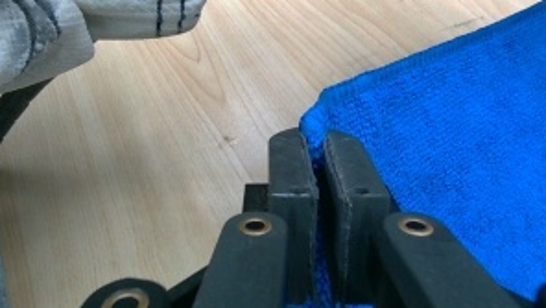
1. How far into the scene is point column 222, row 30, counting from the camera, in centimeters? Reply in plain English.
The distance between the lens and point column 222, row 30 is 28.0 centimeters.
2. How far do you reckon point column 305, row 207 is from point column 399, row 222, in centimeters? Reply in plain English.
The Euclidean distance from point column 305, row 207 to point column 399, row 222 measures 1.7 centimeters.
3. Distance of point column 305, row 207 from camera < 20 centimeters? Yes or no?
Yes.
